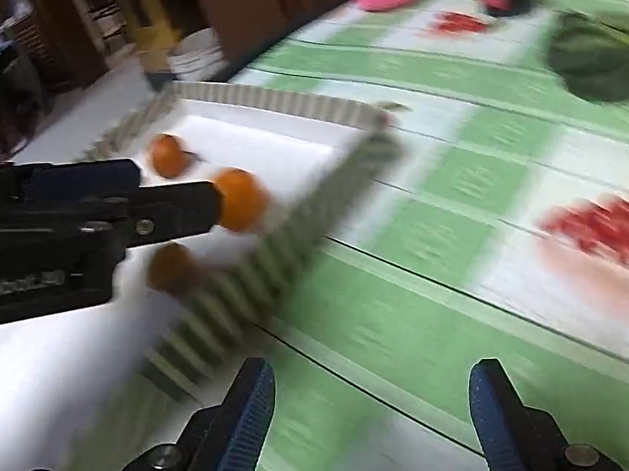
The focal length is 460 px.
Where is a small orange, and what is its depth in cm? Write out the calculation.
Location: (243, 197)
Endpoints: (237, 168), (246, 229)
Span in the image = √((246 - 237)² + (229 - 168)²) = 62 px
Real span ≈ 3.4 cm
Distance = focal length · real span / span in the image = 460 · 3.4 / 62 = 25.2 cm
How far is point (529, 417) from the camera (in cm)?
9.0
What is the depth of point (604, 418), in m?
0.148
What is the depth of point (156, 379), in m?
0.166
